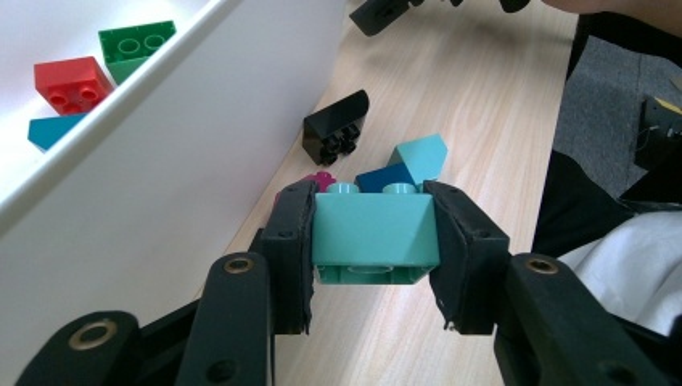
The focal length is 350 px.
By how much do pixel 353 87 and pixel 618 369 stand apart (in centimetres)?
25.2

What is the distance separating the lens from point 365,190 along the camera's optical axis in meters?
0.20

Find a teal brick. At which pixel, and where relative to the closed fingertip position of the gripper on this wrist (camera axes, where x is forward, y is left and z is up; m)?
[375,237], offset (-0.019, 0.000, -0.004)

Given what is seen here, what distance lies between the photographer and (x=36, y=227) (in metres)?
0.07

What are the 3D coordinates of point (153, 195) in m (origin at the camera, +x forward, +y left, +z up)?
(0.100, 0.054, -0.001)

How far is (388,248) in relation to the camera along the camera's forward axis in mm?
93

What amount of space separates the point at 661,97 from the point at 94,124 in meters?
1.75

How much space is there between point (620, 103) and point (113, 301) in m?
1.57

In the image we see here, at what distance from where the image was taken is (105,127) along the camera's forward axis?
0.07 metres

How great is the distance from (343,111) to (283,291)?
16.2 cm

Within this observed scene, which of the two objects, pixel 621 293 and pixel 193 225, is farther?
pixel 621 293

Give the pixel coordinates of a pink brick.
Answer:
[324,180]

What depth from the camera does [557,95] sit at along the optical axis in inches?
11.71

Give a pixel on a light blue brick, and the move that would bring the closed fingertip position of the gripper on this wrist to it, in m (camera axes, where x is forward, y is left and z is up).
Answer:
(420,153), offset (0.102, -0.040, 0.032)

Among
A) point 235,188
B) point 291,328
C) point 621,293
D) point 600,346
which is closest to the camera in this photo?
point 600,346

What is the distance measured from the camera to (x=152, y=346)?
2.53 inches

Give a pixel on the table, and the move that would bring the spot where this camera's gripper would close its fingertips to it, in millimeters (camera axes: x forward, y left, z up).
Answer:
[449,103], offset (165, -77, 79)

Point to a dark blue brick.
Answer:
[385, 176]

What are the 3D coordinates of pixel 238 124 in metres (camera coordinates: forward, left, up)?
(0.134, 0.039, 0.026)

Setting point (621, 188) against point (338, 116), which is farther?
point (621, 188)

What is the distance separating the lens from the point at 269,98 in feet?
0.50

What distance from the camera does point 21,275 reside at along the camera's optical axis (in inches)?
2.73

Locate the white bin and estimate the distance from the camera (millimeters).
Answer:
[185, 127], 99 millimeters
